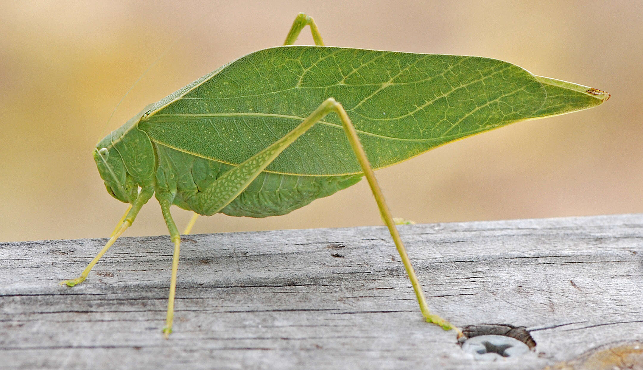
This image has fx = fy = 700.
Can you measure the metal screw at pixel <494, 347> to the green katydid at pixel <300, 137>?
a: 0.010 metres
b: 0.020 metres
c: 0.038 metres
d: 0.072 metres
c: 0.038 metres

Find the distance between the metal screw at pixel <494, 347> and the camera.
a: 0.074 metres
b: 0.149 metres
a: 0.074 metres

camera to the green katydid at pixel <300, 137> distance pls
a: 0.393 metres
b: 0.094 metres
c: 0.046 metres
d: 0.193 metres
b: 0.094 metres

